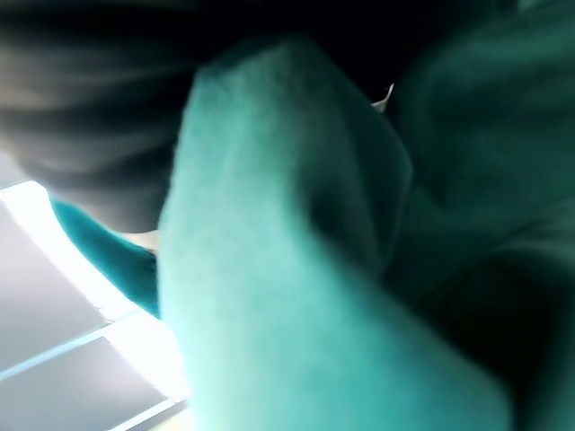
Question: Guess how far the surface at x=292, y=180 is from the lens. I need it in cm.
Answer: approximately 5.2 centimeters

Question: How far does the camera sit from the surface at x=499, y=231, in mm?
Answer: approximately 74 millimeters

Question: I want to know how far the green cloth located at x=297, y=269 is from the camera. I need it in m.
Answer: approximately 0.050 meters

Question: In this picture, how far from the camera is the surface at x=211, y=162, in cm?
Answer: approximately 5.7 centimeters

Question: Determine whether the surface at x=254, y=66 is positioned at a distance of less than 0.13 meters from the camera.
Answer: yes

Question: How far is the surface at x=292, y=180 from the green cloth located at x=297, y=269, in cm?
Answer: approximately 1.7 centimeters

